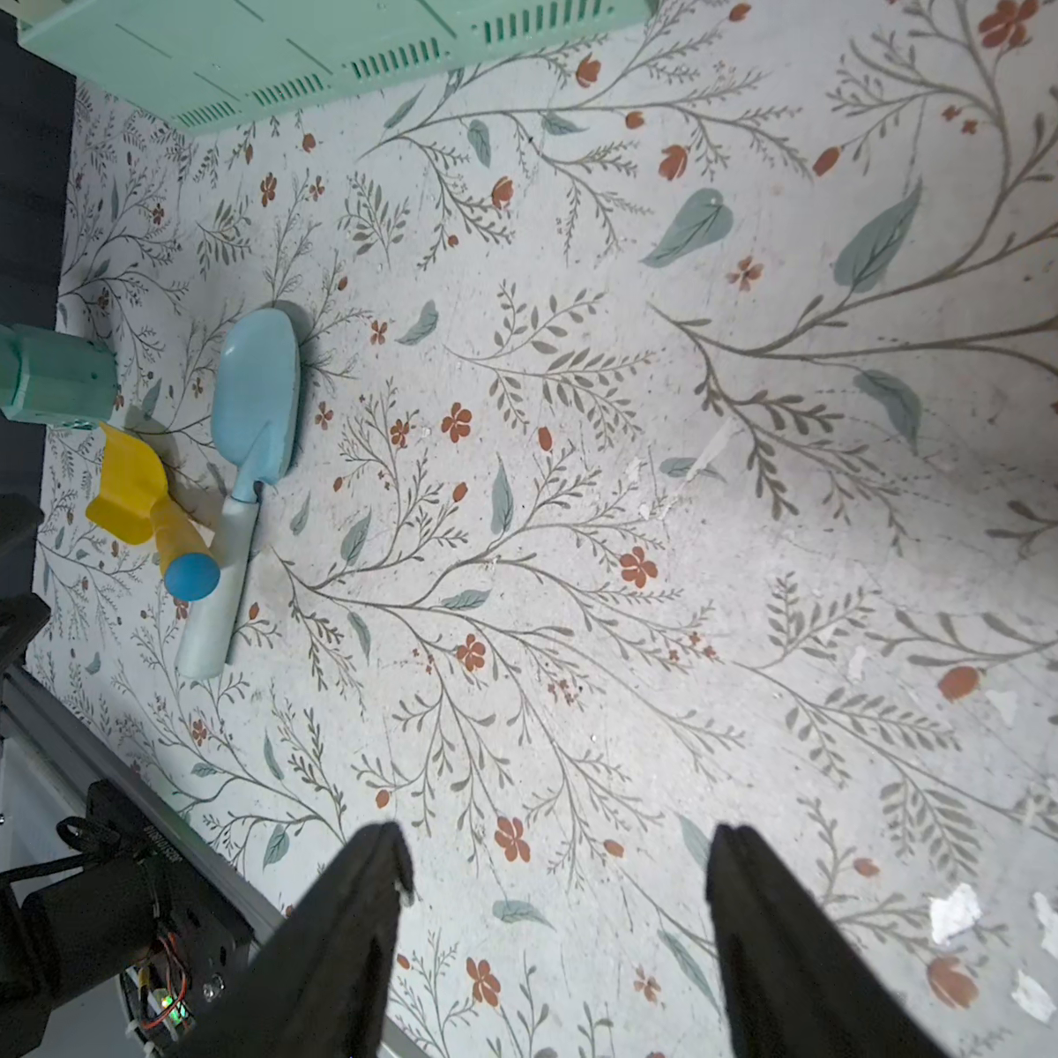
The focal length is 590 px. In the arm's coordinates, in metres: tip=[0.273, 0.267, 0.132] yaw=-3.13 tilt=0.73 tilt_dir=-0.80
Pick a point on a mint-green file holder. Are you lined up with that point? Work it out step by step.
Mint-green file holder: at (213, 63)
Spot straight below the gripper: (757, 695)
Gap right in the picture ≈ -0.251 m
Gap up in the picture ≈ 0.271 m
Picture right, in the arm's axes = (cos(yaw), sin(yaw)) = (cos(-3.13), sin(-3.13)) = (-1.000, -0.012)
Picture up, in the arm's axes = (-sin(yaw), cos(yaw)) = (0.012, -1.000)
Move = gap right × picture right + gap up × picture up = -0.251 × (-1.000, -0.012) + 0.271 × (0.012, -1.000) = (0.254, -0.268) m
New position = tip + move = (0.273, 0.267) + (0.254, -0.268) = (0.527, -0.001) m
Length of the move = √(0.254² + (-0.268)²) = 0.369 m
Lined up (within 0.02 m)? 0.369 ≥ 0.02, so no
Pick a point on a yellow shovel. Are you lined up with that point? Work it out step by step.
Yellow shovel: at (131, 509)
Spot straight below the gripper: (757, 695)
Gap right in the picture ≈ -0.420 m
Gap up in the picture ≈ 0.069 m
Picture right, in the arm's axes = (cos(yaw), sin(yaw)) = (cos(-3.13), sin(-3.13)) = (-1.000, -0.012)
Picture up, in the arm's axes = (-sin(yaw), cos(yaw)) = (0.012, -1.000)
Move = gap right × picture right + gap up × picture up = -0.420 × (-1.000, -0.012) + 0.069 × (0.012, -1.000) = (0.421, -0.064) m
New position = tip + move = (0.273, 0.267) + (0.421, -0.064) = (0.694, 0.203) m
Length of the move = √(0.421² + (-0.064)²) = 0.426 m
Lined up (within 0.02 m)? 0.426 ≥ 0.02, so no
